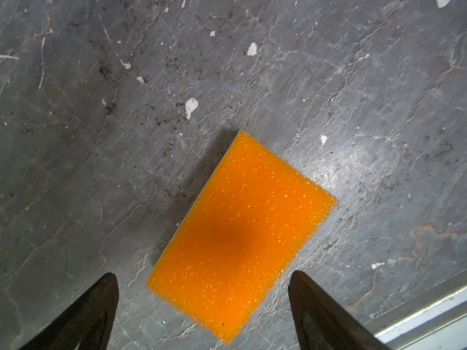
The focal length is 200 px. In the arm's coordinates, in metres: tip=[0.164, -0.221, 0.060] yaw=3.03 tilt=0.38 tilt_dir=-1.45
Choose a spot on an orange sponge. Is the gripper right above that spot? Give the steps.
Orange sponge: pixel (243, 230)
Going straight down, the gripper lands at: (207, 252)
Offset right in the image ≈ 0.023 m
Offset up in the image ≈ 0.015 m
Image right, in the arm's axes = (cos(yaw), sin(yaw)) = (cos(3.03), sin(3.03)) = (-0.994, 0.111)
Image up, in the arm's axes = (-sin(yaw), cos(yaw)) = (-0.111, -0.994)
Move = offset right × image right + offset up × image up = 0.023 × (-0.994, 0.111) + 0.015 × (-0.111, -0.994) = (-0.025, -0.012) m
Target = tip + move = (0.164, -0.221) + (-0.025, -0.012) = (0.139, -0.233) m
Distance to move = √((-0.025)² + (-0.012)²) = 0.028 m
Lined up (within 0.02 m)? 0.028 ≥ 0.02, so no
